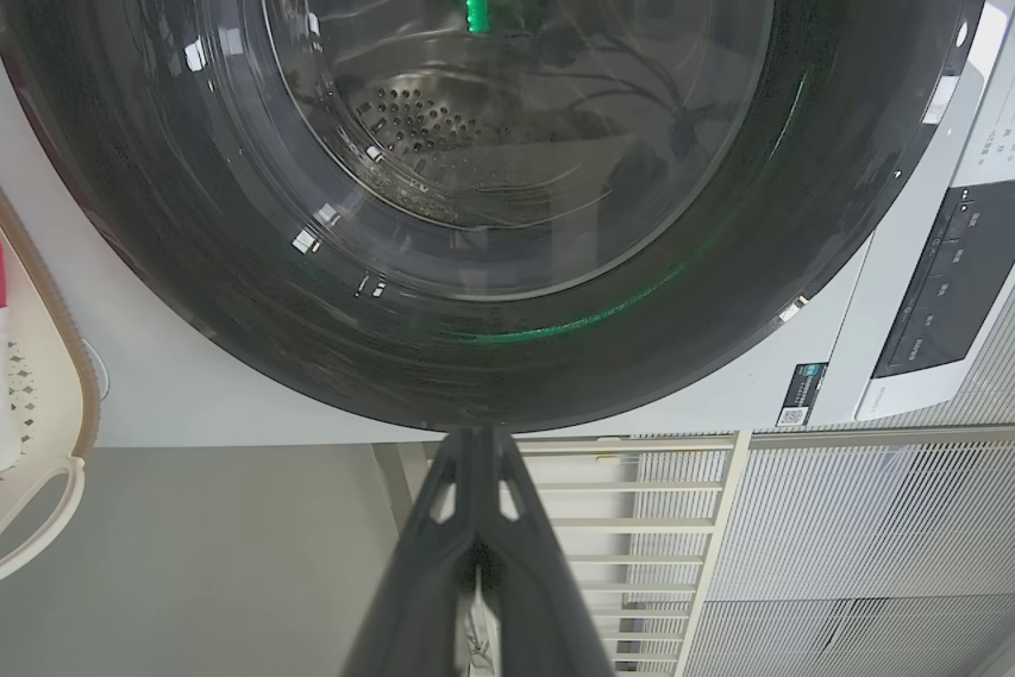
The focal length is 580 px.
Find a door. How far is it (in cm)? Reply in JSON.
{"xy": [190, 292], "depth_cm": 36.4}
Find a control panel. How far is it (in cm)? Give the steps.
Position in the image: (965, 273)
Edge pixels: (909, 371), (1004, 181)
Size in pixels = sqrt((1004 - 909)^2 + (371 - 181)^2) = 212 px
Physical size ≈ 15.2 cm
Distance from the camera = focal length * physical size / size in pixels = 580 * 15.2 / 212 = 41.6 cm
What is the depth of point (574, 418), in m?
0.41
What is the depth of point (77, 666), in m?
0.58
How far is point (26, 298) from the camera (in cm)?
40.8
